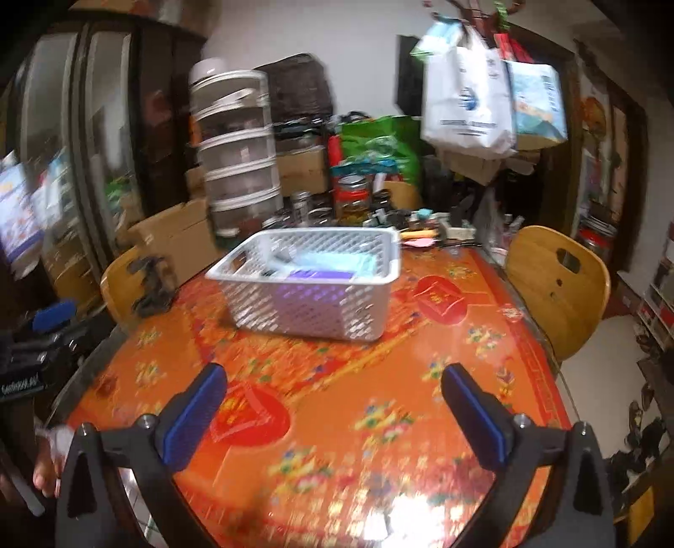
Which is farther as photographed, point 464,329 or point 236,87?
point 236,87

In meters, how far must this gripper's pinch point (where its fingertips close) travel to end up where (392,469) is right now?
0.200

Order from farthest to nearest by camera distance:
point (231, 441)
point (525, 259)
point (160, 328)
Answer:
point (525, 259) > point (160, 328) > point (231, 441)

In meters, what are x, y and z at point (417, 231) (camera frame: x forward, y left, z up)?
(0.705, -0.241, 0.167)

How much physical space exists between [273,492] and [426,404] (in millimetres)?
216

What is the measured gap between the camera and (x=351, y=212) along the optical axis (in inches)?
28.56

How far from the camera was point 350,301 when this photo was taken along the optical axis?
34.9cm

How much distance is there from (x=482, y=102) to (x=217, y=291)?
35.78 inches

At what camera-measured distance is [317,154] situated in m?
1.025

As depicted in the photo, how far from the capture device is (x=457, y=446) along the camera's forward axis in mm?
238

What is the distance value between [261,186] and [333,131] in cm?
65.8

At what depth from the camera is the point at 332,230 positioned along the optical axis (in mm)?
513

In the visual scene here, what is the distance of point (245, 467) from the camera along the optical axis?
24.0 cm

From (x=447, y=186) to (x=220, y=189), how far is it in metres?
0.999

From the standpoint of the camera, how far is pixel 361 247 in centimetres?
51.5

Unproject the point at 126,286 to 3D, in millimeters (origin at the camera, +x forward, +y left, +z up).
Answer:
(630, 661, 10)

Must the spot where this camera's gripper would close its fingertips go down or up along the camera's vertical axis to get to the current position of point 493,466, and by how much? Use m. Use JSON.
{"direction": "down", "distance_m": 0.018}

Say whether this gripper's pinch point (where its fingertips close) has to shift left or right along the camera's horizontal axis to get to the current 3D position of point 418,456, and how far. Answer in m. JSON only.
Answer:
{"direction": "right", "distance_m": 0.094}

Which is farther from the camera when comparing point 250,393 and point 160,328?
point 160,328

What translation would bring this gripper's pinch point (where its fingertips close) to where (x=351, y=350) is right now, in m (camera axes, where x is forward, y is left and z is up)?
(0.267, -0.027, -0.058)

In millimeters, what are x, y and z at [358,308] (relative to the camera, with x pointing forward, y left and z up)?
(355, -34, -26)

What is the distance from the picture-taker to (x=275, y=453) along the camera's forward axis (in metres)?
0.258

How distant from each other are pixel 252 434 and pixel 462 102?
0.924 metres

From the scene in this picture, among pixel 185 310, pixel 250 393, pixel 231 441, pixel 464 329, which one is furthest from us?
pixel 185 310

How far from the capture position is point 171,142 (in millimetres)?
1001

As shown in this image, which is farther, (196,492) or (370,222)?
(370,222)

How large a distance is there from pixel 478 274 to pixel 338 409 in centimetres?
46.0
